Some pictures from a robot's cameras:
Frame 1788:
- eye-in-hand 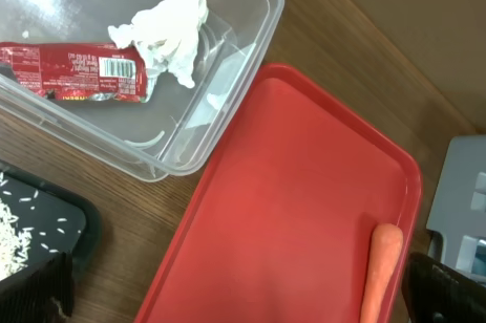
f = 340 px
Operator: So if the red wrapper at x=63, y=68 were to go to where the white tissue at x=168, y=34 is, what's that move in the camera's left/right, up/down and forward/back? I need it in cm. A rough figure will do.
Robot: right: 8 centimetres, up: 4 centimetres and forward: 3 centimetres
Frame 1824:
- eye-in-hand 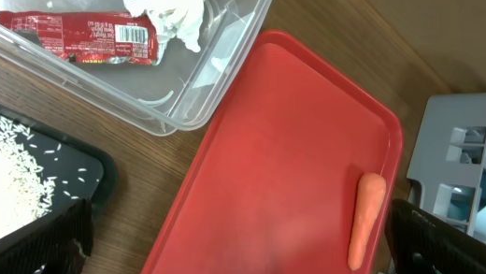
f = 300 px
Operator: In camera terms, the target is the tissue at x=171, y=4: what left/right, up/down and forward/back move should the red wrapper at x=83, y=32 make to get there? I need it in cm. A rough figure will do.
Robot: right: 7 centimetres, up: 3 centimetres and forward: 2 centimetres
